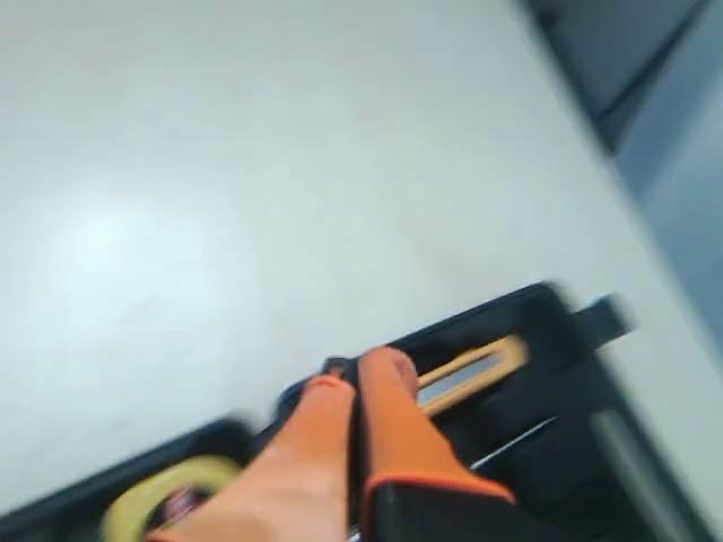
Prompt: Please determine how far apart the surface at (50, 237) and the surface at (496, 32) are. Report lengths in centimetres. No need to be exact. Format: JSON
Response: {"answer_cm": 49}

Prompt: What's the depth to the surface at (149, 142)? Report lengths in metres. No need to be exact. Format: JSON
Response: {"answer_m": 0.40}

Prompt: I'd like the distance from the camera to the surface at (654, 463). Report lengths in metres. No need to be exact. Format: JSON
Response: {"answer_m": 0.38}

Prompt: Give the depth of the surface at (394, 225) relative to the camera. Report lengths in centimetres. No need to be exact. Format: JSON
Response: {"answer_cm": 42}

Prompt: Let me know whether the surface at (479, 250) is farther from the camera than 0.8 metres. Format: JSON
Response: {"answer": false}

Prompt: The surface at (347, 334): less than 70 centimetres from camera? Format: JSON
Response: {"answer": true}

